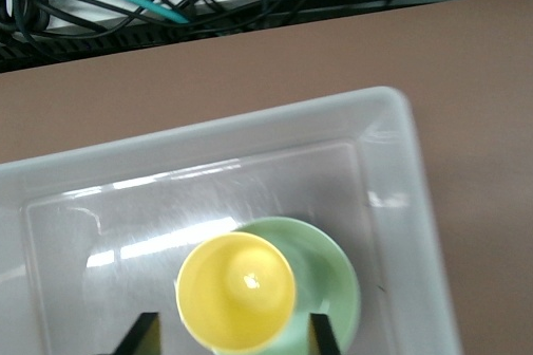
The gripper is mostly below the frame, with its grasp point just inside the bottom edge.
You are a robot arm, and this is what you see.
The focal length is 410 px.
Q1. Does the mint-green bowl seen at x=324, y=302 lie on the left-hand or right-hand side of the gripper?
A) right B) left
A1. A

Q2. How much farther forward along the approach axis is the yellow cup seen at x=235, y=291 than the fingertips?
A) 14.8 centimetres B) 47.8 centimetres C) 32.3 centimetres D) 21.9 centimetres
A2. A

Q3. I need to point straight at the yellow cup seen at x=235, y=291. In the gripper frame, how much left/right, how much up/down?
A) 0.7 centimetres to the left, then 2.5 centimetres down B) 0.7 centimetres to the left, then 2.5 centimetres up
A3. A

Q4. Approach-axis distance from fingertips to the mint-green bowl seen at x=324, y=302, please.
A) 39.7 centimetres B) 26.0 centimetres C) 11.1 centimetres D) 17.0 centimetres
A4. D

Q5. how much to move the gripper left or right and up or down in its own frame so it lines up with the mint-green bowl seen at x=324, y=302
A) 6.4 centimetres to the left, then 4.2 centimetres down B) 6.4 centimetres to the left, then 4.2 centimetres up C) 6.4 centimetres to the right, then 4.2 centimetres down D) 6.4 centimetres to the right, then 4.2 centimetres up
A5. C

